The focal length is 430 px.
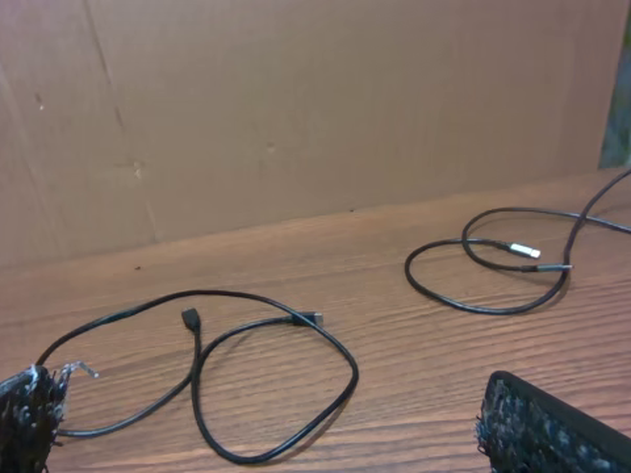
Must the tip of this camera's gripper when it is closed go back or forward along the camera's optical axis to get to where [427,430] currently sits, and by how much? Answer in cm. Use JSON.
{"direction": "forward", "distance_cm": 20.1}

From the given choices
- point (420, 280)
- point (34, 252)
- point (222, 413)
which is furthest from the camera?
point (34, 252)

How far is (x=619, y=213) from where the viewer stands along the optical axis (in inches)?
21.02

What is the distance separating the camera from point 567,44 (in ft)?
1.899

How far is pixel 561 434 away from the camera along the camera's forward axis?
0.073 m

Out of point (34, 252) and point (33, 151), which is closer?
point (33, 151)

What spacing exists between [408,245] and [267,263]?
173mm

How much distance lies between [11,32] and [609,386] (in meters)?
0.708

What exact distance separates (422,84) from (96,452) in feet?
1.802

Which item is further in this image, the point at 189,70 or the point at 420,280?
the point at 189,70

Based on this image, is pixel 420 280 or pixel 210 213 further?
pixel 210 213

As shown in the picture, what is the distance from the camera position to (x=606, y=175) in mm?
638

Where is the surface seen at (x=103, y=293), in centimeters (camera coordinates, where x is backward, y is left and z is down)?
(-51.1, 26.6, 7.2)

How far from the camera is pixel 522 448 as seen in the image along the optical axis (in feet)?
0.277

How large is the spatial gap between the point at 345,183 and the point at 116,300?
34.7cm

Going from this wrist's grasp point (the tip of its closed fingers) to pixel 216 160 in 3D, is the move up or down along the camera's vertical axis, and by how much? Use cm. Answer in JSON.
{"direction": "up", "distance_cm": 14.1}

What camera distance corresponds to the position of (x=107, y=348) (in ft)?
1.345

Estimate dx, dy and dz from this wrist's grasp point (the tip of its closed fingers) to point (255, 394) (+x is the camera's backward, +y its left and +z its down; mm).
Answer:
(-243, 39, 92)

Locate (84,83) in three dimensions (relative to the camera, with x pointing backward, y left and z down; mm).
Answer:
(-530, 302, -201)

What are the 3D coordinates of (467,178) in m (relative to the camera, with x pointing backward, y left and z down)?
(-0.643, -0.219, -0.085)

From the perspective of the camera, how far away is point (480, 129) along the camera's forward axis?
615 mm

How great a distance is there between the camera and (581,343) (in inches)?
13.81

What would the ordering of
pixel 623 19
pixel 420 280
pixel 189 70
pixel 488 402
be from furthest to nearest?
pixel 623 19 > pixel 189 70 > pixel 420 280 > pixel 488 402

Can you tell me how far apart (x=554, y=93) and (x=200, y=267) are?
53.0 centimetres

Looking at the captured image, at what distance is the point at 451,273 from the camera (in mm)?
461

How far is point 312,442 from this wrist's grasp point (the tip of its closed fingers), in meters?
0.228

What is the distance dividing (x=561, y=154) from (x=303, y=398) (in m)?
0.537
